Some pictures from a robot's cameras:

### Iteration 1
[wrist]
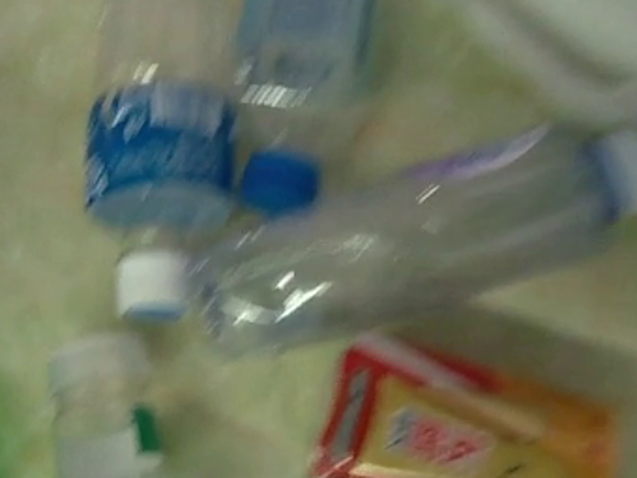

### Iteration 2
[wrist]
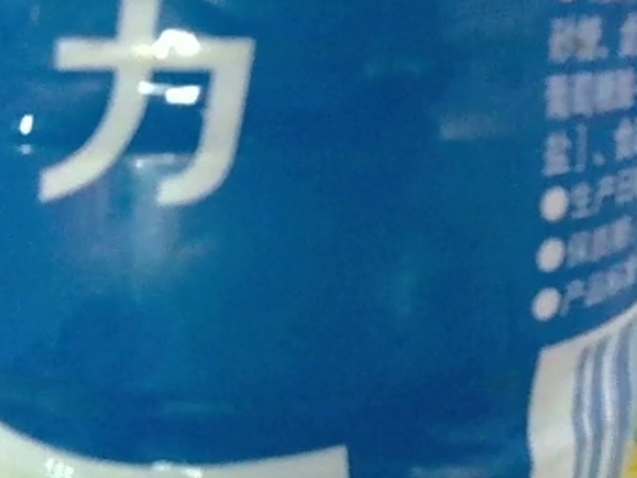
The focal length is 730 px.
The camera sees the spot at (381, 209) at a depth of 0.052 metres.
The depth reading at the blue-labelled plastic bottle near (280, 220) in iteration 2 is 0.051 metres.
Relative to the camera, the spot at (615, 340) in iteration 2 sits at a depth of 0.065 metres.
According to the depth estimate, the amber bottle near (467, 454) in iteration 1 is 0.234 metres from the camera.
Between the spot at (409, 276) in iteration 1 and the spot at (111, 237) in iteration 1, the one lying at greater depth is the spot at (111, 237) in iteration 1.
